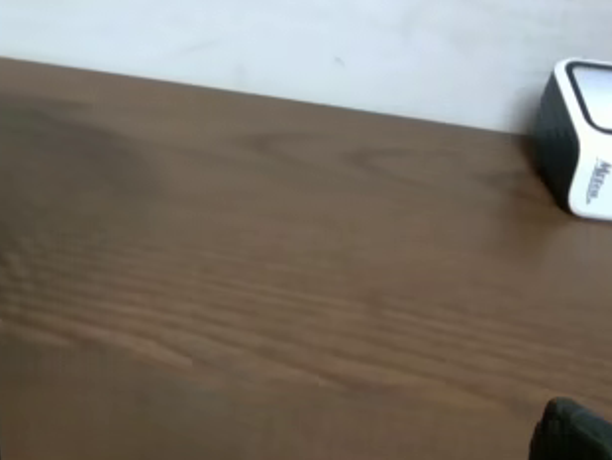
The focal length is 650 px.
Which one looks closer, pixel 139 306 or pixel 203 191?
pixel 139 306

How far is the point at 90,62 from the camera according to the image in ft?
1.869

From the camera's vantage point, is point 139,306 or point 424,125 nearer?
point 139,306

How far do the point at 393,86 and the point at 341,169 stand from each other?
0.125 metres

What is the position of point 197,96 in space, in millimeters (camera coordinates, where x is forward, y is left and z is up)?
(566, 98, 119)

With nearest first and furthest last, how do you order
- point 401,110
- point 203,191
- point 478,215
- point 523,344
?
point 523,344, point 203,191, point 478,215, point 401,110

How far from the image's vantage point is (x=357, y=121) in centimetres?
57.5

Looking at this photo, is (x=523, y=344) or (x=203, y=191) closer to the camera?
(x=523, y=344)

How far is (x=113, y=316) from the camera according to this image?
329mm

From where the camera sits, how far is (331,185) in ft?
1.570

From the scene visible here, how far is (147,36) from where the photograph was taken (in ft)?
1.821

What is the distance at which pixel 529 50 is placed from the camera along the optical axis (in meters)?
0.560

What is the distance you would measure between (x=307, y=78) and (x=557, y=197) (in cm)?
23.2

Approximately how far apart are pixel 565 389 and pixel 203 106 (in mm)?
356

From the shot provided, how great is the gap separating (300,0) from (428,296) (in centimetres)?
28.5

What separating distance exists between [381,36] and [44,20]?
296mm

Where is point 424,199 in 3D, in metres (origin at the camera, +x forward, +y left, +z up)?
(0.486, -0.087, 0.023)

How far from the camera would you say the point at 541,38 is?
55.5 centimetres

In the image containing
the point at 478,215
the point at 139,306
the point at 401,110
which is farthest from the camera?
the point at 401,110

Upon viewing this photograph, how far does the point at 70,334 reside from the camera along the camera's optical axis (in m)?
0.313

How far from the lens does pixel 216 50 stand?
562mm

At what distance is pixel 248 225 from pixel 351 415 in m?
0.155

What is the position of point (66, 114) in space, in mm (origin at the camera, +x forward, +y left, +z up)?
(498, 191, 92)
